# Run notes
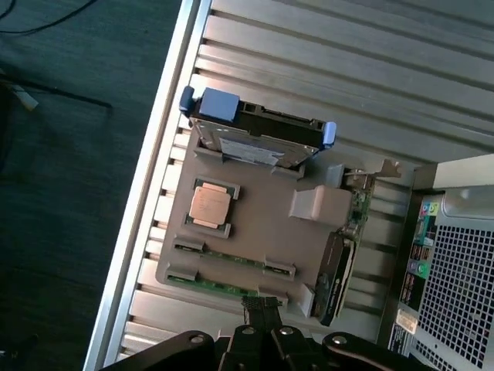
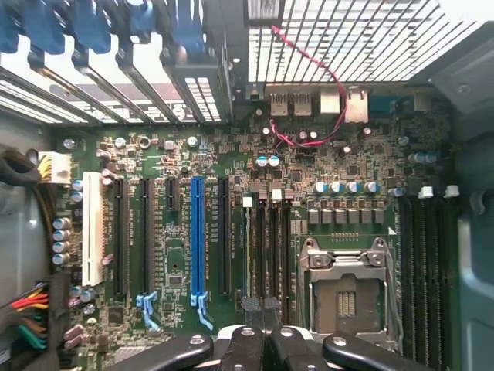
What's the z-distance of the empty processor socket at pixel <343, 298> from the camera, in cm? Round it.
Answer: 24 centimeters
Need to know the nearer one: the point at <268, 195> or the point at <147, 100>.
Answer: the point at <147, 100>
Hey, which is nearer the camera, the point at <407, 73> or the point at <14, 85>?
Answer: the point at <14, 85>
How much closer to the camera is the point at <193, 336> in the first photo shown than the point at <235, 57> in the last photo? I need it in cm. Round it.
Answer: 7 centimeters
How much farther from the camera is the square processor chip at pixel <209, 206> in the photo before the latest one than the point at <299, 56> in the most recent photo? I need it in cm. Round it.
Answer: 19 centimeters
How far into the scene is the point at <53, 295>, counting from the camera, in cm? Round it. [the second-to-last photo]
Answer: 119 centimeters
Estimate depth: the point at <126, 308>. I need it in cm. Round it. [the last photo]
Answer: 24 centimeters
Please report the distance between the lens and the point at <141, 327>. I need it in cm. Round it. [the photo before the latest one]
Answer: 37 centimeters
